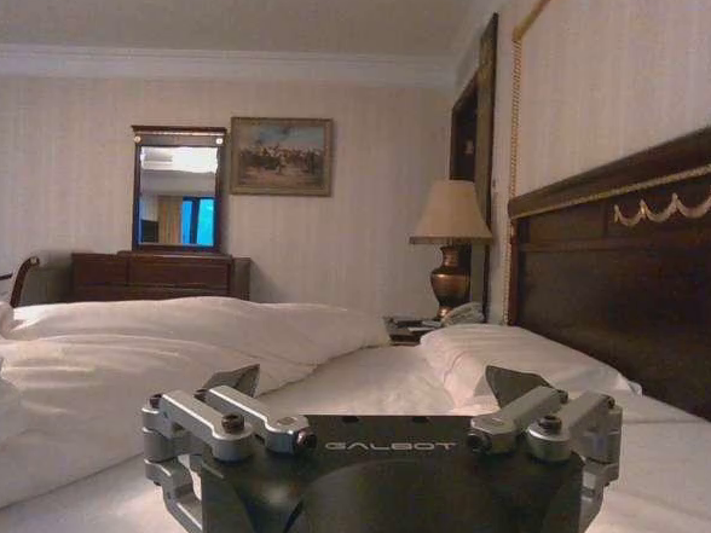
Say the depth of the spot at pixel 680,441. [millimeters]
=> approx. 664 mm
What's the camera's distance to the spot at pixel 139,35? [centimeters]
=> approx. 345.3 cm
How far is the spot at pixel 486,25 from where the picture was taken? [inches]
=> approx. 105.4 in
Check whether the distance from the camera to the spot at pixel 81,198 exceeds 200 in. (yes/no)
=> no
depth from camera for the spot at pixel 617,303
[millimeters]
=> approx. 1206 mm
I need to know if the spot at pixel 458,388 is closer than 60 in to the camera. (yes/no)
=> yes
